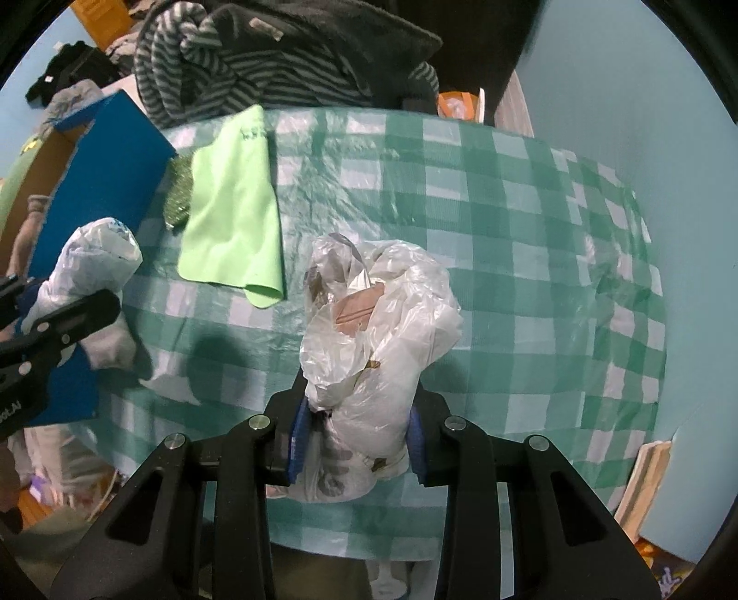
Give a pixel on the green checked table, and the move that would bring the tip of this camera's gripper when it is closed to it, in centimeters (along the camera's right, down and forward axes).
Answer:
(530,222), offset (14.3, -10.0, 7.1)

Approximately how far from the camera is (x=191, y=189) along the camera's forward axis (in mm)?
206

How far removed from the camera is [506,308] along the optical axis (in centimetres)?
18.8

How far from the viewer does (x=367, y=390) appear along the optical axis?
3.33 inches

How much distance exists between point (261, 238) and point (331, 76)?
1.064 ft

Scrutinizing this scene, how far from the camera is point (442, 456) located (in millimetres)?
67

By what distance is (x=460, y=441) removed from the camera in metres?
0.067

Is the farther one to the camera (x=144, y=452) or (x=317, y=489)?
(x=144, y=452)

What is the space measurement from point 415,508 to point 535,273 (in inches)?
7.84

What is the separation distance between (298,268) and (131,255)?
118 mm

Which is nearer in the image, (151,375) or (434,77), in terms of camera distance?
(151,375)

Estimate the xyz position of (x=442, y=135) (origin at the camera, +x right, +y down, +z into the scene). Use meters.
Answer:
(0.078, -0.149, 0.221)

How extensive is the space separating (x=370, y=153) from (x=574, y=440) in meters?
0.296

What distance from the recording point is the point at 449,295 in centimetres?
9.1

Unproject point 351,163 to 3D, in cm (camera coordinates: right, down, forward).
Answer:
(-0.5, -11.2, 21.8)

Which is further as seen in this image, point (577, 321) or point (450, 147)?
point (450, 147)

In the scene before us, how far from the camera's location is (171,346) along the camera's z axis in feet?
0.641

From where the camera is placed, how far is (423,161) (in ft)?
0.706

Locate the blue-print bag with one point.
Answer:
(92,268)
